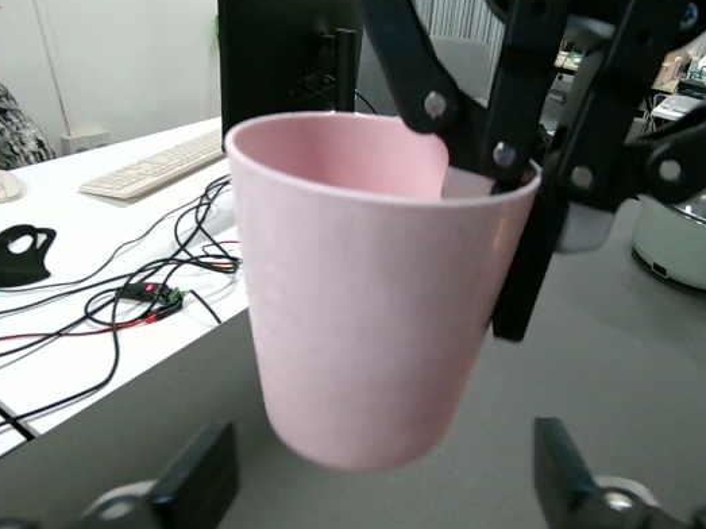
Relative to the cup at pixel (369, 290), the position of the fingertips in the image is lower.
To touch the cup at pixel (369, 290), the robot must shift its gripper 0 cm to the left, 6 cm up and 3 cm back.
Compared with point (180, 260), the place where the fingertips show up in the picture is lower.
